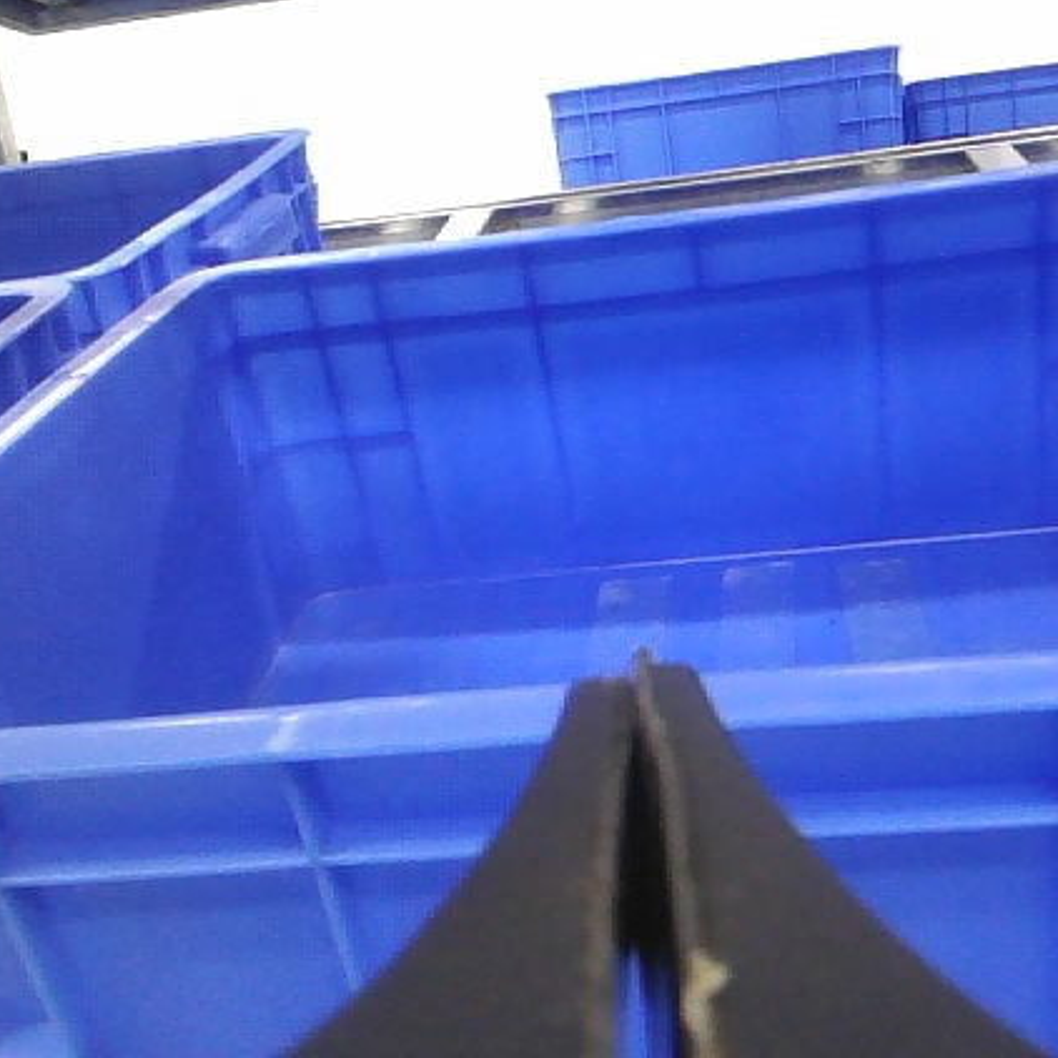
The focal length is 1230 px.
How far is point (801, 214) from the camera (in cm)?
48.7
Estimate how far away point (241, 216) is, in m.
0.691
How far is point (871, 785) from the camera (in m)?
0.218
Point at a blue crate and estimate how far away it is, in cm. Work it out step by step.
Position in the image: (828, 104)
Edges: (558, 142), (901, 94)
Size in the image = sqrt((901 - 558)**2 + (142 - 94)**2) = 346 px
Actual size ~ 42.6 cm
Depth = focal length * actual size / size in the image = 1230 * 42.6 / 346 = 151.4 cm
